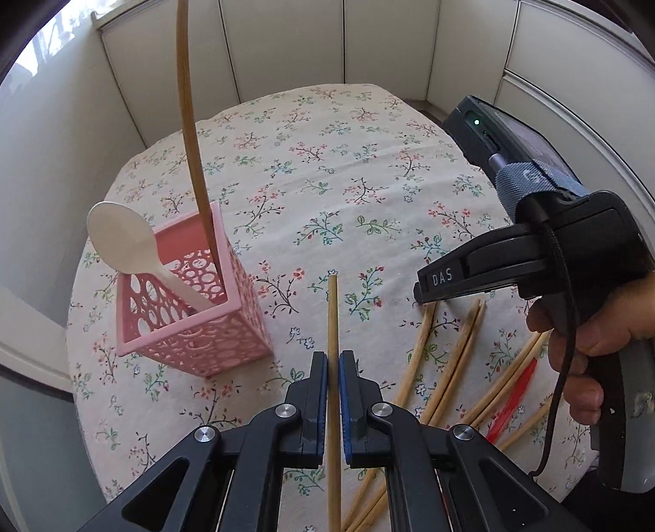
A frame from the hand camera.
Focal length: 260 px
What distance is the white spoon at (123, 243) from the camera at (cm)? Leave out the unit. 12.3
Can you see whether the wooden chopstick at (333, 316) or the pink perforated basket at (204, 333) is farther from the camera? wooden chopstick
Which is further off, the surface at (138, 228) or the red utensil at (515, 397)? red utensil at (515, 397)
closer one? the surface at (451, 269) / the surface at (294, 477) surface at (451, 269)
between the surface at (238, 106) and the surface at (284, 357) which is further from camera surface at (238, 106)
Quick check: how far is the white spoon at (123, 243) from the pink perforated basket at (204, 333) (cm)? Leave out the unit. 7.5
